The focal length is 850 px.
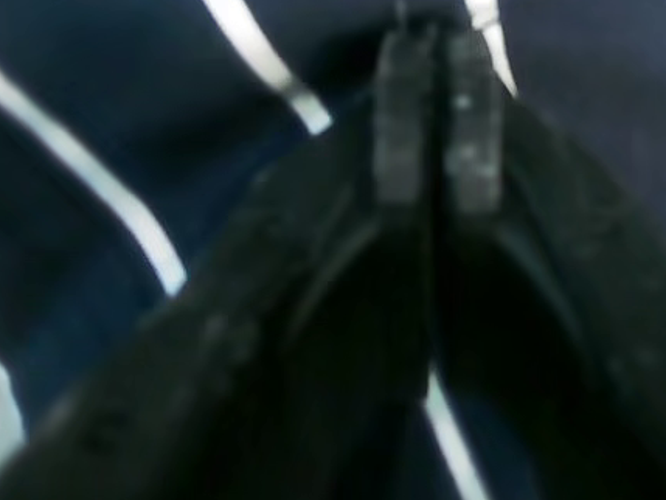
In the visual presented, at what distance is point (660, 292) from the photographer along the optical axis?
0.231ft

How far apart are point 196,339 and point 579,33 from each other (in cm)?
8.5

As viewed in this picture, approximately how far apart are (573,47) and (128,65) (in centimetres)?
6.7

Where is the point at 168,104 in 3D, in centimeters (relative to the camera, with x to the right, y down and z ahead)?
(-2.3, -2.1, 12.2)

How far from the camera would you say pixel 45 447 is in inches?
2.59

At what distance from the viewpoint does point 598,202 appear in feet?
0.266

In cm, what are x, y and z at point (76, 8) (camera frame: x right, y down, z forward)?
(-3.5, -3.4, 11.9)

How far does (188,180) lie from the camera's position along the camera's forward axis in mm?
126

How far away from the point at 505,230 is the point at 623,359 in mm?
20

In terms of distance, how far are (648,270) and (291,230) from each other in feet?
0.110

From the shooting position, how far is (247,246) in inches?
3.25

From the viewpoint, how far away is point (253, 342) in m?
0.073

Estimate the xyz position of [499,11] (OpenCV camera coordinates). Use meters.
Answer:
(0.026, -0.037, 0.124)

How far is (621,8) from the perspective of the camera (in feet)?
0.423

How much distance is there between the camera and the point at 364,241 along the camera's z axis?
83 millimetres

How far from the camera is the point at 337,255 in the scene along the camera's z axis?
81 mm
